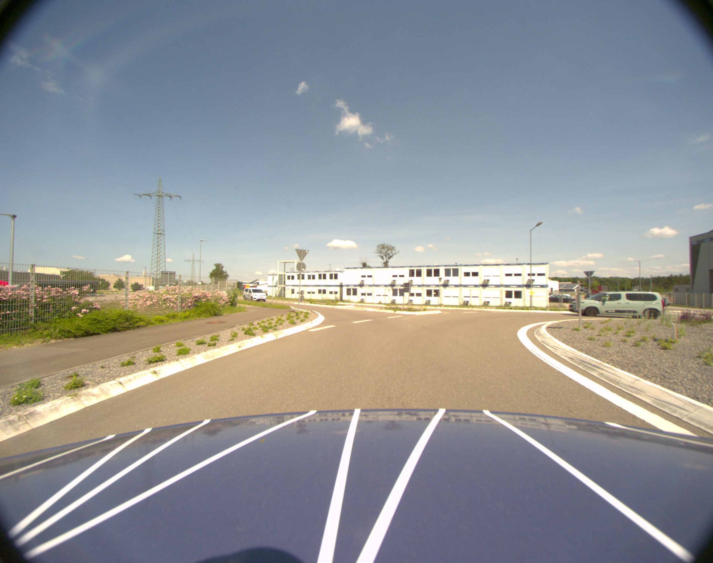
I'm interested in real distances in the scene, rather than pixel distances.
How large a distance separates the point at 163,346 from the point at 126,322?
2.67 meters

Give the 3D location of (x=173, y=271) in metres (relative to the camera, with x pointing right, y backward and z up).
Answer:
(-32.83, -44.66, 2.36)

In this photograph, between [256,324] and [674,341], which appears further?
[256,324]

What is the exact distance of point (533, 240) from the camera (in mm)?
25336

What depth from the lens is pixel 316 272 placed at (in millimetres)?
49539

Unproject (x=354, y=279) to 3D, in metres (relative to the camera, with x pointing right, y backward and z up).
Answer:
(-0.47, -38.12, 0.72)

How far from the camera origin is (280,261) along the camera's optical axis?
5724cm

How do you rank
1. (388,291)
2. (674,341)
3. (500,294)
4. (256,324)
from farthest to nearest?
(388,291) > (500,294) > (256,324) > (674,341)

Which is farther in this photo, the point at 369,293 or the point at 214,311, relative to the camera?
the point at 369,293

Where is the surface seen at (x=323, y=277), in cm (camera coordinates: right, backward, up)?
(-670, -4897, 130)

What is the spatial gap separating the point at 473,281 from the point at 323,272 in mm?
27224

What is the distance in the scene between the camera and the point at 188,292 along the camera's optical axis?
48.2 ft

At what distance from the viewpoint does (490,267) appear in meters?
32.5

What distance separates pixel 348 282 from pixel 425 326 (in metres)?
29.2

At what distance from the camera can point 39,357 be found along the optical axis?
18.0 feet

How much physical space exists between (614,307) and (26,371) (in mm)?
25847

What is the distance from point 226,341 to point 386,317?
30.8 feet

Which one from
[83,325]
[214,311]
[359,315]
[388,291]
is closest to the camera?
[83,325]

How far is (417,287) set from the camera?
35795mm

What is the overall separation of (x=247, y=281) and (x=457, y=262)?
52.1 meters

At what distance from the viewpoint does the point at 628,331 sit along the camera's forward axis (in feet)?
26.6

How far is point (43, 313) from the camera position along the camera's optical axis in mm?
6895

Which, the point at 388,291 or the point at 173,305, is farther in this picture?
the point at 388,291
